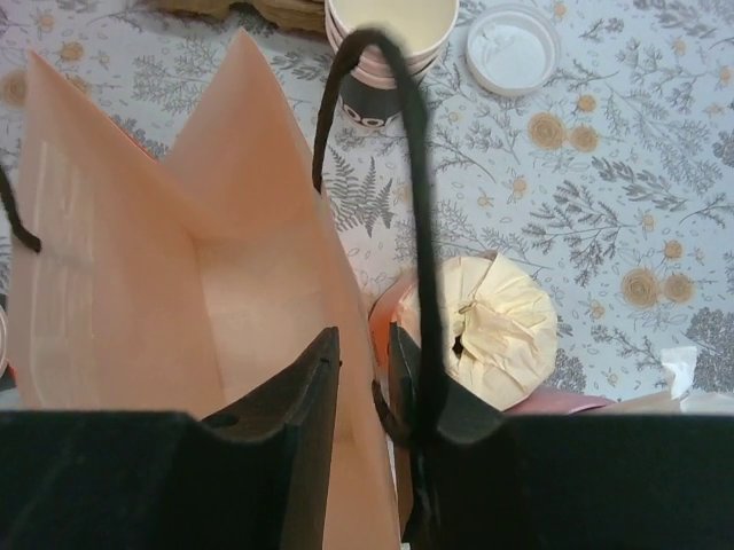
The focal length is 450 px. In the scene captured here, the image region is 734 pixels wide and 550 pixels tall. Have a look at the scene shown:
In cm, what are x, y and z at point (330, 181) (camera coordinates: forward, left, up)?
(42.3, 3.4, 9.2)

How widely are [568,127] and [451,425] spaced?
0.47m

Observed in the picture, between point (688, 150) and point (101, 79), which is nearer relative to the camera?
point (101, 79)

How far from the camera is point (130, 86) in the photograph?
41.5cm

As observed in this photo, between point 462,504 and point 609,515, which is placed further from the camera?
point 462,504

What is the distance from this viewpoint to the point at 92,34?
16.43 inches

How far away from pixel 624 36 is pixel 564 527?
1.922 feet

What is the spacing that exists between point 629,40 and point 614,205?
18.6 centimetres

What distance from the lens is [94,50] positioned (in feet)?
1.36

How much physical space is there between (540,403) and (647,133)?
0.34 metres

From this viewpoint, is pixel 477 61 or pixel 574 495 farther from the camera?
pixel 477 61

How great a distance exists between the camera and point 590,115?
46.0cm

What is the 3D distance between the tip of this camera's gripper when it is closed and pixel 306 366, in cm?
4.4

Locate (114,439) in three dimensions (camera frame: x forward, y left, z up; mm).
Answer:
(33, 19, -12)

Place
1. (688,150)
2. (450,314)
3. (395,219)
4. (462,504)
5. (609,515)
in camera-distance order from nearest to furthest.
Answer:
1. (609,515)
2. (462,504)
3. (450,314)
4. (395,219)
5. (688,150)

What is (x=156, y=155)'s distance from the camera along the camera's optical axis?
0.41 metres

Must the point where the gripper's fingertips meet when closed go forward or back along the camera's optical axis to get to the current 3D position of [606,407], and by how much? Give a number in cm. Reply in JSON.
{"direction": "forward", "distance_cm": 11.0}

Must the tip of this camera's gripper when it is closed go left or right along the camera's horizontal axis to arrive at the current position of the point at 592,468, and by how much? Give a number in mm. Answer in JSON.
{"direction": "right", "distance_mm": 17}

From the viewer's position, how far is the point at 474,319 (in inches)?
11.84

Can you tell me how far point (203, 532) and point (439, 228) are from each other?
1.308ft

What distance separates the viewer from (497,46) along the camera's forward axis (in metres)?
0.45

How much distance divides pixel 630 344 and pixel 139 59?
541 millimetres

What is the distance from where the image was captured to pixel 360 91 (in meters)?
0.36

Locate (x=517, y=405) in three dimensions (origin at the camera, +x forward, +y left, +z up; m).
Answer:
(0.303, -0.102, -0.084)

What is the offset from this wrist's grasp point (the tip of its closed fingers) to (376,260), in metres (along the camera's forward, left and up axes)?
(0.268, -0.010, 0.037)

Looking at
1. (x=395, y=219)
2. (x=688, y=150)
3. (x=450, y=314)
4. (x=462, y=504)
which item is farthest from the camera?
(x=688, y=150)

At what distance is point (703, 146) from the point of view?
469 millimetres
